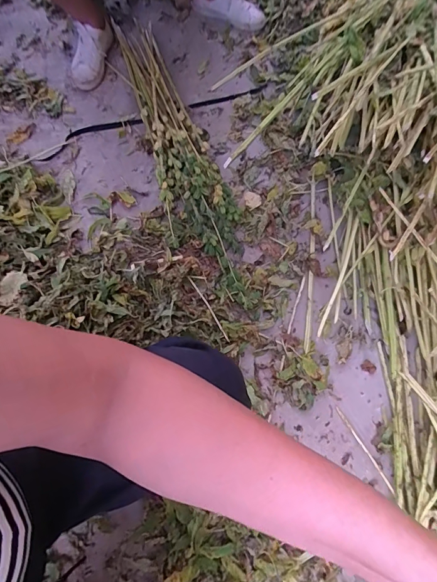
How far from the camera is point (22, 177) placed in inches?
32.79

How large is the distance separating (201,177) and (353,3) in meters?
0.503

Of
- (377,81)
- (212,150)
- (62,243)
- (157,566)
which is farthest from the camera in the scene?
(212,150)

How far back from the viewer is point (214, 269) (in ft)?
2.687

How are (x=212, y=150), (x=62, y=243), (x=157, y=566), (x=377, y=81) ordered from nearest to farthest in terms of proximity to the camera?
1. (x=157, y=566)
2. (x=377, y=81)
3. (x=62, y=243)
4. (x=212, y=150)

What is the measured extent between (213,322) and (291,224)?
302 mm

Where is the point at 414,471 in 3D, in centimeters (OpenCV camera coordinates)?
(35.5, 32.7, 66.4)

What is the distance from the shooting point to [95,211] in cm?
87.5

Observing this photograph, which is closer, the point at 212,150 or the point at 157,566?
the point at 157,566

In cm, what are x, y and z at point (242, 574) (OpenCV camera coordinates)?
(4.0, 47.3, 61.1)

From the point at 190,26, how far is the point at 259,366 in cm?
101.7

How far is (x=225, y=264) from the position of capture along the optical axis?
2.626ft

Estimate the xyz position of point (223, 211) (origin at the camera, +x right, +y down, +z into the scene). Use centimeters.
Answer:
(1.1, -17.9, 82.2)

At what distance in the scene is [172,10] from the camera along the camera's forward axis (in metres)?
1.096

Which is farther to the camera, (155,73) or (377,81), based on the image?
(155,73)

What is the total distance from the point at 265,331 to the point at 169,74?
74.2cm

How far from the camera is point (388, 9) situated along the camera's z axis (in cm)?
73.2

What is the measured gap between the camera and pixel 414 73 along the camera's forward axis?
656mm

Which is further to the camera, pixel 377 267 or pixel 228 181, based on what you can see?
pixel 228 181

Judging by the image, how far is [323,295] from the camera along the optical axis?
803 millimetres

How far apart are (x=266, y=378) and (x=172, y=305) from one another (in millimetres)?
243

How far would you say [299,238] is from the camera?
853mm

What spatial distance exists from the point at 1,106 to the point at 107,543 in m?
1.042
